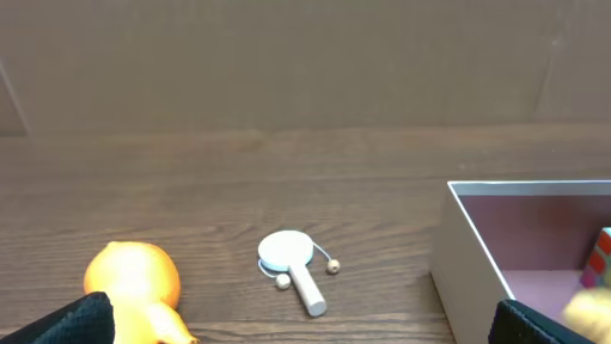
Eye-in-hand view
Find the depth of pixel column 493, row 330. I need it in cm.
9.5cm

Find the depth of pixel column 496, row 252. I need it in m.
0.319m

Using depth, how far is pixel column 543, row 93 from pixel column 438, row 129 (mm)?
174mm

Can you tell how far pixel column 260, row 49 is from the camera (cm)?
55.7cm

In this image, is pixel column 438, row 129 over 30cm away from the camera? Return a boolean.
true

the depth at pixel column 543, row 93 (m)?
0.600m

